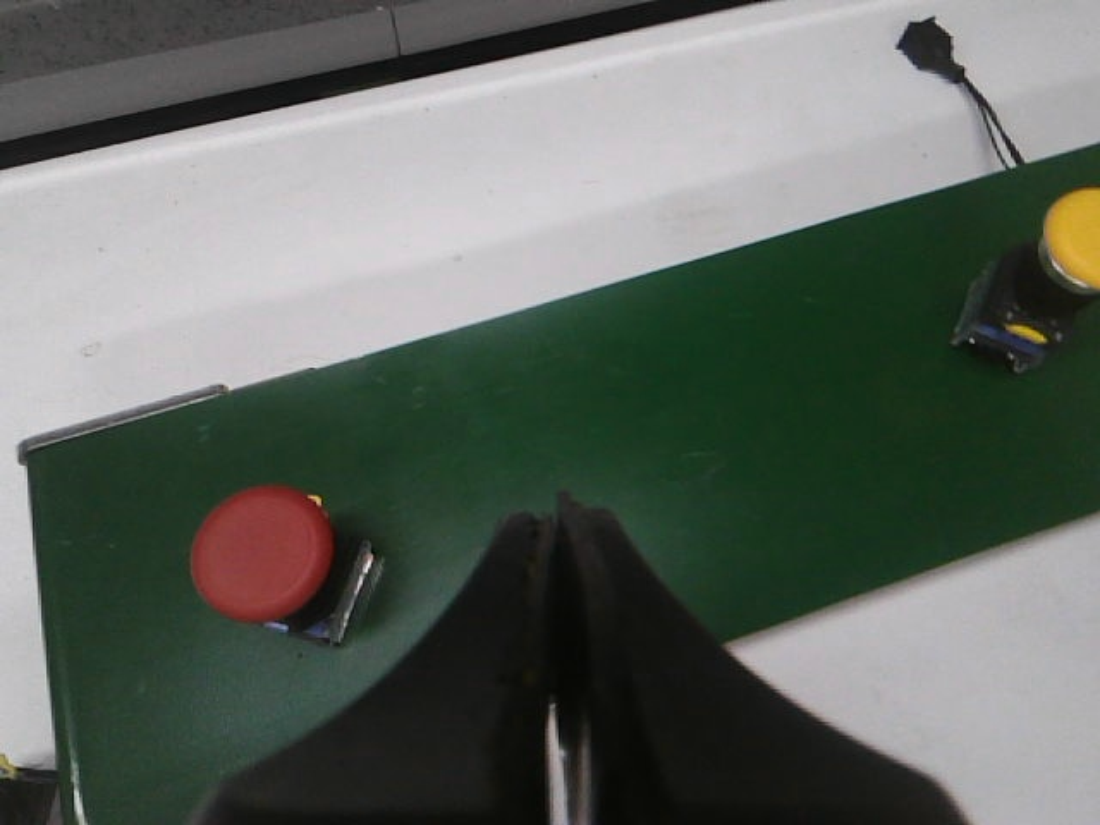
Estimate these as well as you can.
> Quick check: width of the red button? Answer in meters. No need to be exact.
0.04
> Range to the red button? Answer in meters. No need to be exact.
0.26
